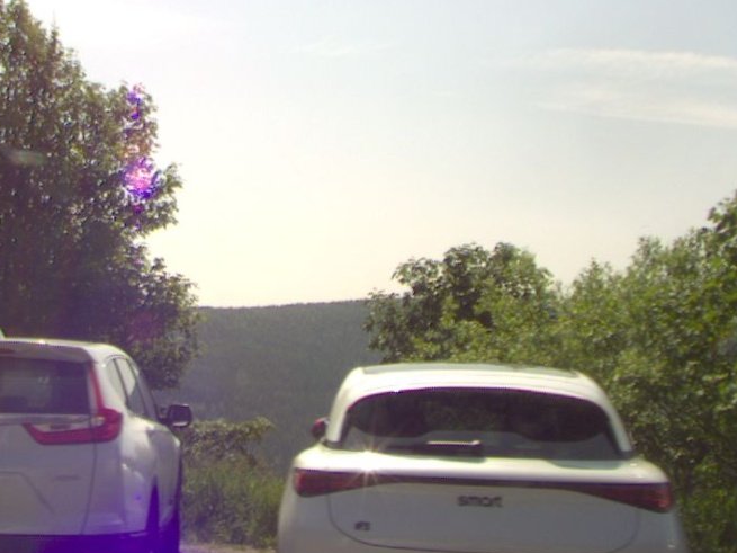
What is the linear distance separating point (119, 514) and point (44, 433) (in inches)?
23.2

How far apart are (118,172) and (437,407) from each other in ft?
48.5

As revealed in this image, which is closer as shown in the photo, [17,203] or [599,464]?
[599,464]

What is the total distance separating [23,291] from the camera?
17.4 m

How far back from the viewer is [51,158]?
1894cm

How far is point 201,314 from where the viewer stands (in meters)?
20.8

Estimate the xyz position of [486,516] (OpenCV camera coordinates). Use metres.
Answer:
(0.47, 0.98, 4.84)

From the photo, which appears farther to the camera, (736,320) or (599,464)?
(736,320)

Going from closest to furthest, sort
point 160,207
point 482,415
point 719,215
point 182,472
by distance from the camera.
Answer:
point 482,415 < point 182,472 < point 719,215 < point 160,207

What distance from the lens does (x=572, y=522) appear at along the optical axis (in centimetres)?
485

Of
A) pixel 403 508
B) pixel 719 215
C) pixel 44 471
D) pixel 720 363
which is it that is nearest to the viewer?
pixel 403 508

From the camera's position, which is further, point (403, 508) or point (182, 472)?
point (182, 472)

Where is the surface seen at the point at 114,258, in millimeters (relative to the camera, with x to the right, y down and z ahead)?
(-4901, -364, 20845)

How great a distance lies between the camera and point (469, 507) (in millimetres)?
4876

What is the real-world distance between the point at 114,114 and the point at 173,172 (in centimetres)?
213

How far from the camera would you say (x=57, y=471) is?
18.6 ft

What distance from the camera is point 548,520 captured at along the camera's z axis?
484 cm

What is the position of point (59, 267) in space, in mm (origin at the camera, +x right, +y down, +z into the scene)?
(-5287, -182, 18339)

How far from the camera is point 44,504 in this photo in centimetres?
561

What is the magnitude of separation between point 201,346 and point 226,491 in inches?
368

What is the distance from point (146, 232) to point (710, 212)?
37.0ft

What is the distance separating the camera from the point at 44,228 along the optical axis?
1864cm

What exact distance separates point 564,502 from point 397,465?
2.28ft
